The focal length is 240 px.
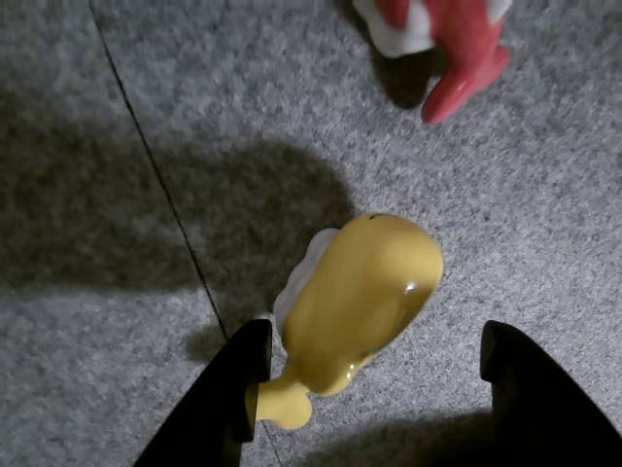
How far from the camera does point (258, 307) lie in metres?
0.148

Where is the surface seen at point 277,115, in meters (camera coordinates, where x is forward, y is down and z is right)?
(0.117, -0.058, -0.013)

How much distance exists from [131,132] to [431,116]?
5.52 inches

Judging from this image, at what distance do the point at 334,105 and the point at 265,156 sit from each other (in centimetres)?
4.2

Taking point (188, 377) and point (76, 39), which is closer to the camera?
point (76, 39)

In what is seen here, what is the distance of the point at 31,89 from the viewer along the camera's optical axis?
0.104m

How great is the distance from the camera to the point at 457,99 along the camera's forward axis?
10.3 centimetres

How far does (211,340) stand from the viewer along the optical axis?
0.151 meters

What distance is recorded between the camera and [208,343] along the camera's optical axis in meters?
0.152

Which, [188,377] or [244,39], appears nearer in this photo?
[244,39]

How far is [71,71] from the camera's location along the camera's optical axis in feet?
0.341

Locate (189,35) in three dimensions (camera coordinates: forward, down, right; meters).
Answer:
(0.104, -0.087, -0.051)

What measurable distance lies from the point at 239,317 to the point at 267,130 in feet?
0.362

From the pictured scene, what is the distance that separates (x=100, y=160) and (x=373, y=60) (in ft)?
0.457

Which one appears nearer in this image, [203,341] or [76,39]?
[76,39]

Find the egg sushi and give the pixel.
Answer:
[360, 303]

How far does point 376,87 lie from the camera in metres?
0.116

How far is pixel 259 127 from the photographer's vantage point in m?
0.118
